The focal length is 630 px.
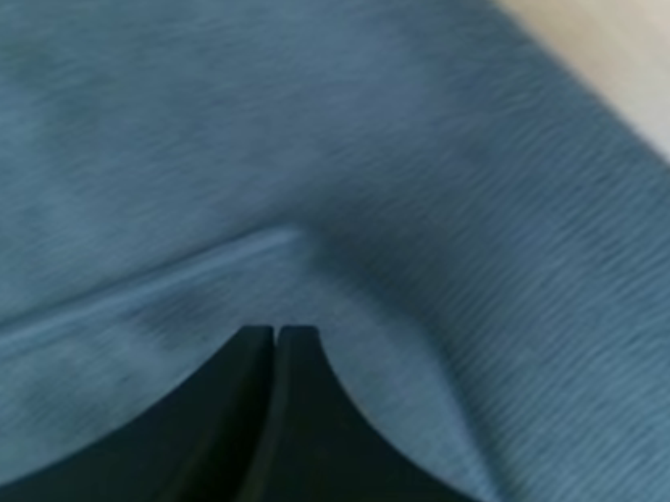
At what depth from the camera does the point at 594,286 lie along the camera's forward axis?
13.2 centimetres

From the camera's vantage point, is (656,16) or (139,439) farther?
(656,16)

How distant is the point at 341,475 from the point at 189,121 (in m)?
0.098

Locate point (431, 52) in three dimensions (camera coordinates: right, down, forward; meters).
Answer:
(0.021, -0.042, 0.130)

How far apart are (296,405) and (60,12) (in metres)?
0.113

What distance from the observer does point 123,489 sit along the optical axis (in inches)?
2.54

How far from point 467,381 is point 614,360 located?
0.031m

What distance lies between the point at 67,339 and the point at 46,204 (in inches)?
1.35

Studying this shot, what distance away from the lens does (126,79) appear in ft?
0.476

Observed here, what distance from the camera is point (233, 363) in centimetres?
10.4

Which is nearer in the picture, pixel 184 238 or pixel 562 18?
pixel 562 18

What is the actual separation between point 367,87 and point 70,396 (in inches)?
4.20

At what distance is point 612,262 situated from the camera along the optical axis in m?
0.130

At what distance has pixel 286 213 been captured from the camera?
0.468ft

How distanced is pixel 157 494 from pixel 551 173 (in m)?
0.099

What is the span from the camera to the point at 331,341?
145mm

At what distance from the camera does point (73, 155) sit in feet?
0.496

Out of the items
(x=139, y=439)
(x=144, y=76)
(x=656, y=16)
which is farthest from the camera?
(x=144, y=76)

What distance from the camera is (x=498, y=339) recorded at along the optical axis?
0.138 metres

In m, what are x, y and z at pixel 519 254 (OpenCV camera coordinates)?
(0.039, 0.001, 0.134)

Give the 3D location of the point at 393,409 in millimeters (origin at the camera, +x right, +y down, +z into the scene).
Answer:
(13, 35, 145)

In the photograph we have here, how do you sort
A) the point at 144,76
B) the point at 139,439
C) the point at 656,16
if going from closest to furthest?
the point at 139,439 < the point at 656,16 < the point at 144,76

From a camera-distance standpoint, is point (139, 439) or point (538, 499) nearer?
point (139, 439)
